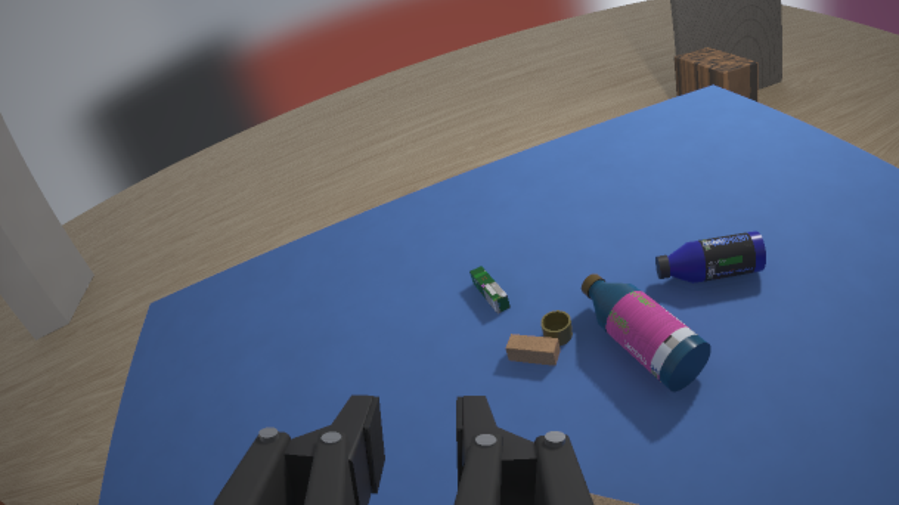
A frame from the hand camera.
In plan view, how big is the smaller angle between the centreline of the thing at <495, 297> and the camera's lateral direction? ~67°.
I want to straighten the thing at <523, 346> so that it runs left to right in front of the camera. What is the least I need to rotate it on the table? ~23°.
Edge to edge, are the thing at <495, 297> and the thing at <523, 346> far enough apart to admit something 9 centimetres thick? No.
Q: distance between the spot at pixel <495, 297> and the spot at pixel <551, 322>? ~8 centimetres.
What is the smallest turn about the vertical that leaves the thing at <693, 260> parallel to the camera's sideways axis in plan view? ~7°.
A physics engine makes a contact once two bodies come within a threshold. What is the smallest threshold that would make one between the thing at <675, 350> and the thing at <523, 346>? ~5 centimetres.
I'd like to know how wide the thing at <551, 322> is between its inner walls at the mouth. ~3 centimetres.
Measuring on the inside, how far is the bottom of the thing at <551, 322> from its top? ~2 centimetres.
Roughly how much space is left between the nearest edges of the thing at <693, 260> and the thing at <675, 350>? ~5 centimetres.
